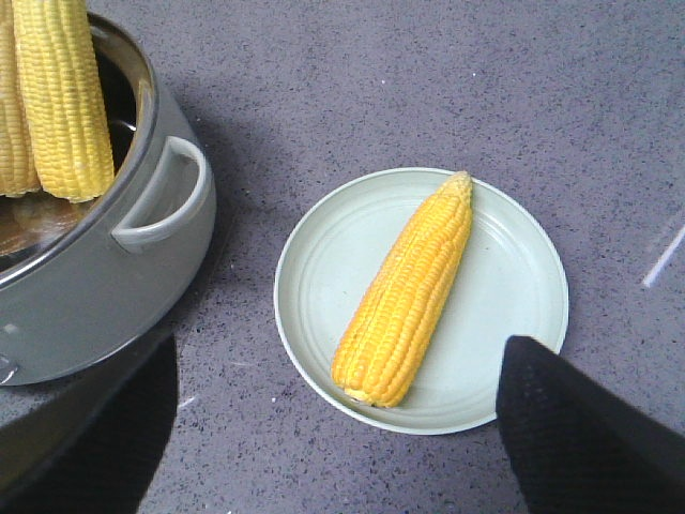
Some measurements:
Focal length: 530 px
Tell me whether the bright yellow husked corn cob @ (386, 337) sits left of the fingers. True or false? False.
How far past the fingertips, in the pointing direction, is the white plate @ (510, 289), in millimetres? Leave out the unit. 234
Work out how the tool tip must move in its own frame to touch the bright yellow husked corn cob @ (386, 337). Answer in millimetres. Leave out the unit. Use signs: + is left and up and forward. (-29, -102, 182)
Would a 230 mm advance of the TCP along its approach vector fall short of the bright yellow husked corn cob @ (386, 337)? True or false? False.
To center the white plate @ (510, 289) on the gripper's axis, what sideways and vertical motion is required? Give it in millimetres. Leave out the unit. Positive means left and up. (-119, -96)
